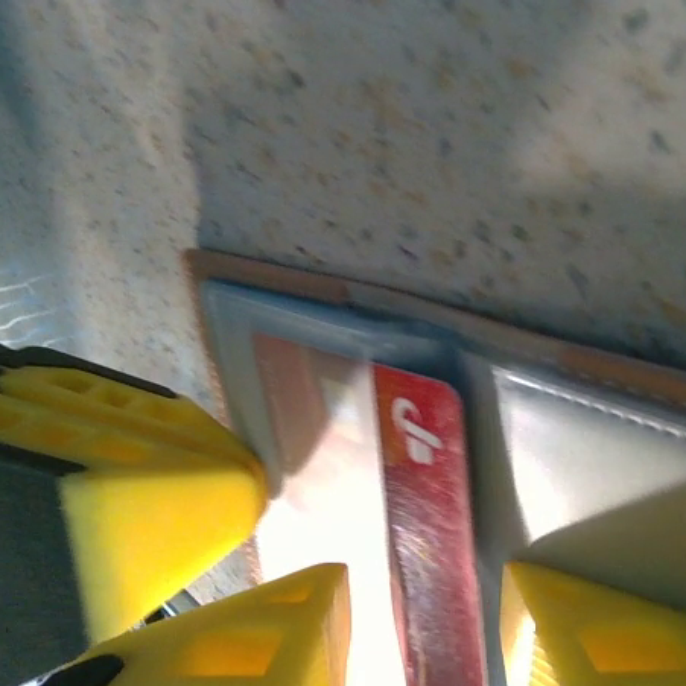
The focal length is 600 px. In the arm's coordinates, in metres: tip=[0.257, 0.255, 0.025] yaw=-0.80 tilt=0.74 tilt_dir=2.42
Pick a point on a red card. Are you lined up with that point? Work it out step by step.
Red card: pixel (422, 457)
Where the gripper would land if lowered vertically: (459, 561)
Offset right in the picture: about -0.008 m
Offset up in the picture: about 0.018 m
Picture right, in the arm's axes = (cos(yaw), sin(yaw)) = (cos(-0.80), sin(-0.80)) = (0.697, -0.717)
Picture up, in the arm's axes = (-sin(yaw), cos(yaw)) = (0.717, 0.697)
Move = offset right * picture right + offset up * picture up = -0.008 * (0.697, -0.717) + 0.018 * (0.717, 0.697) = (0.007, 0.018) m
Target = tip + move = (0.257, 0.255) + (0.007, 0.018) = (0.264, 0.273) m
Distance to move = sqrt(0.007^2 + 0.018^2) = 0.019 m
Lined up (within 0.02 m)? 0.019 < 0.02, so yes
